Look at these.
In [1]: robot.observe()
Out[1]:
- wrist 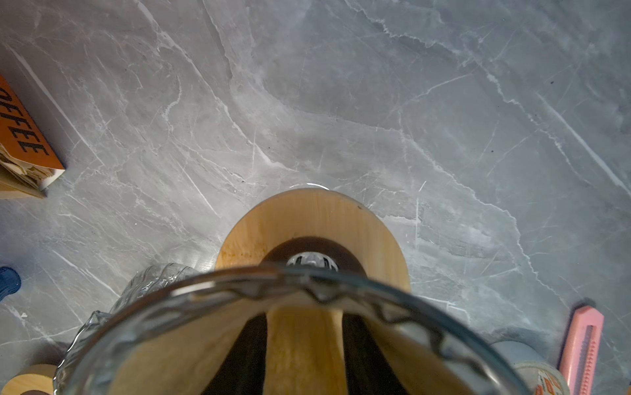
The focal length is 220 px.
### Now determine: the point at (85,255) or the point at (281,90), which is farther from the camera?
point at (85,255)

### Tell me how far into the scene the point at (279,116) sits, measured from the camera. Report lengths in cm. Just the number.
21.8

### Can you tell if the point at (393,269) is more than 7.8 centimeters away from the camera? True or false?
true

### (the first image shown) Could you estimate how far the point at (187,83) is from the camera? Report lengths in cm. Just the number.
21.6

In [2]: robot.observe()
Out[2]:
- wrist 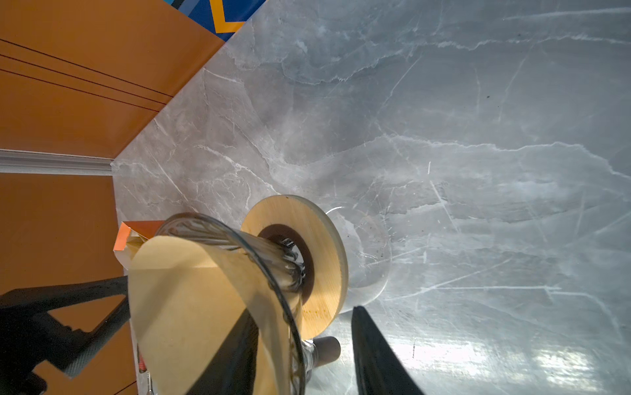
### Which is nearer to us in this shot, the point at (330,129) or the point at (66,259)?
point at (330,129)

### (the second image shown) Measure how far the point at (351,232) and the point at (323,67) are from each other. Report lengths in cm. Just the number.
19.7

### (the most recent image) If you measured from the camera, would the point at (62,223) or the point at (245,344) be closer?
point at (245,344)

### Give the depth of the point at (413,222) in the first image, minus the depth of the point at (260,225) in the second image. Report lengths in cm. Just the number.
5.2

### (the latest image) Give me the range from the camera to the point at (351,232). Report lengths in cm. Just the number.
26.5

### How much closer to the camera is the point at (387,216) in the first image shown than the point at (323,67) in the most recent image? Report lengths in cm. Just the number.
5.4

